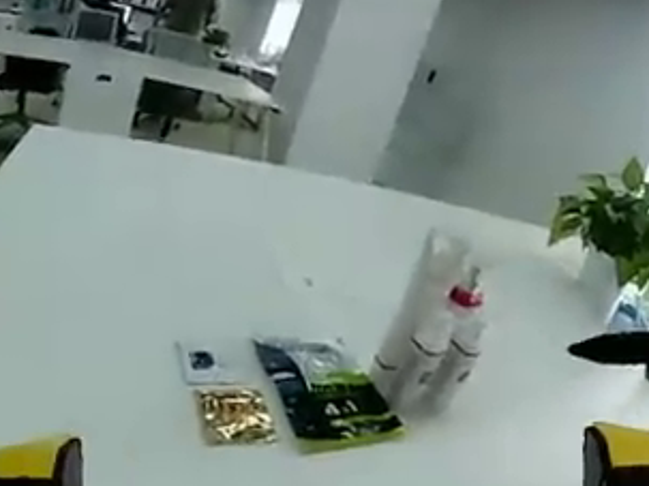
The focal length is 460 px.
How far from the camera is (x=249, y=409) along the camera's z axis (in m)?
0.378

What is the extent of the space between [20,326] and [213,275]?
261mm

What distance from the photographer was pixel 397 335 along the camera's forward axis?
0.435 meters

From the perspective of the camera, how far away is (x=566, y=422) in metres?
0.497

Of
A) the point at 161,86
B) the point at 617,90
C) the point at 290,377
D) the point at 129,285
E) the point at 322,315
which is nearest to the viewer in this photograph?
the point at 290,377

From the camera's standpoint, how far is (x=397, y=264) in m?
0.808

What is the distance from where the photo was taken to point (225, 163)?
102.9 centimetres

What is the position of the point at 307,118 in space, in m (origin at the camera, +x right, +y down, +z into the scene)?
(-0.107, -0.770, 2.744)

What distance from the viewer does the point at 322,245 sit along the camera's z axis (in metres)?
0.775

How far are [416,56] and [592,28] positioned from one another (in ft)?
4.035

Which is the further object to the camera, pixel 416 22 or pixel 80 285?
pixel 416 22

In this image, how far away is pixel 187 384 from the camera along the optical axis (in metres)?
0.381

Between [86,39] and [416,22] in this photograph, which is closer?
[416,22]

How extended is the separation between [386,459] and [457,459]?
0.079 m

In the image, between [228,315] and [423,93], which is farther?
[423,93]

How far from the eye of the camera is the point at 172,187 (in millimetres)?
791

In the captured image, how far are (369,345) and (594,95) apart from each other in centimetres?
262.2

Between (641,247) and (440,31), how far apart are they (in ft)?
10.571

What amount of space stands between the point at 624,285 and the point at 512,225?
600mm

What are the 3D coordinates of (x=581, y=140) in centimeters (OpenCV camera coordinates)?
(157.9, -62.5, 241.4)

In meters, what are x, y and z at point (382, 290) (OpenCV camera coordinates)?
(0.088, 0.072, 0.689)

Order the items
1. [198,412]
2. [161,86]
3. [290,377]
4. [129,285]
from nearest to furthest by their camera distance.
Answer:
[198,412], [290,377], [129,285], [161,86]

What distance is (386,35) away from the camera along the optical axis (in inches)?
104.42
